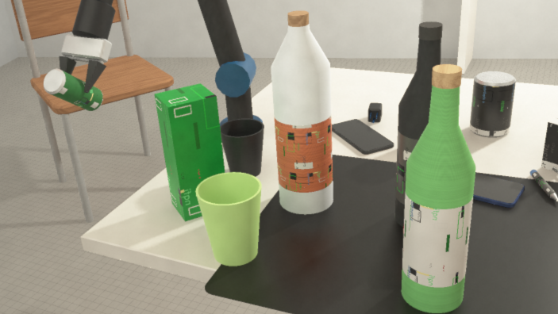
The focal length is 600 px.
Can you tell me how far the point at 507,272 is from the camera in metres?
0.812

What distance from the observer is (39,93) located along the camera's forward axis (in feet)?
7.073

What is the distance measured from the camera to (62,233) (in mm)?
2139

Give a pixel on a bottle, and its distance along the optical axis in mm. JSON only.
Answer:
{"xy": [438, 203], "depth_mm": 679}

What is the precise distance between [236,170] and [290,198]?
0.498 feet

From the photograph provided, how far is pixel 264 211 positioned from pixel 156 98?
24.9cm

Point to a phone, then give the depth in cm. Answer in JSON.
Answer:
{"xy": [362, 136], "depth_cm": 119.0}

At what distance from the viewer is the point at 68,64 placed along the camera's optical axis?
1.250m

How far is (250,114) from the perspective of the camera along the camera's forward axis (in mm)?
1202

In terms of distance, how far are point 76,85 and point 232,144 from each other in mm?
389

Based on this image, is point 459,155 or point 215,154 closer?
point 459,155

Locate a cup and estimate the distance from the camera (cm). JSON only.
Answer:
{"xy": [243, 147], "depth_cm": 104.2}

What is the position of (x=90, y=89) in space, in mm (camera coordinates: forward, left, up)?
(1231, 389, 140)

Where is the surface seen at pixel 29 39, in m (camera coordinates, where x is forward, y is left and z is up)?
(2.212, 0.926, 0.438)

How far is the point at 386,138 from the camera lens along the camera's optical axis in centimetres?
117.8

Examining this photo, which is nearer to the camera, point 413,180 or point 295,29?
point 413,180

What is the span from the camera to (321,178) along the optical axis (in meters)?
0.943

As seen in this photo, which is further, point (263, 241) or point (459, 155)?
point (263, 241)

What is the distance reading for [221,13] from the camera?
1106mm

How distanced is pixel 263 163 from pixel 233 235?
1.059 feet
